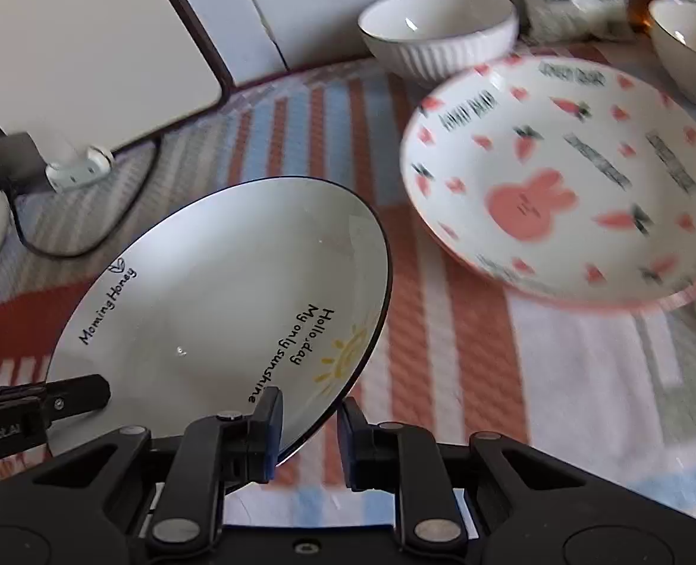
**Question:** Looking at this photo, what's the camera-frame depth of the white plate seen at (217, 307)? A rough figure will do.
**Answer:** Around 0.21 metres.

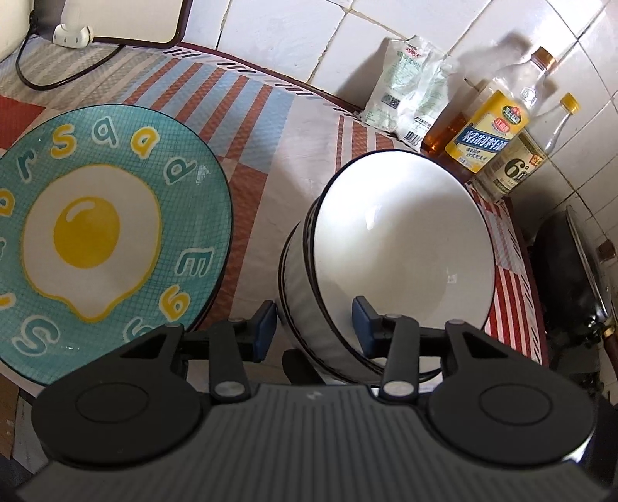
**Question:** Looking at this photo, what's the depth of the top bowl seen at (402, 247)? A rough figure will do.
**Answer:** Around 0.17 metres.

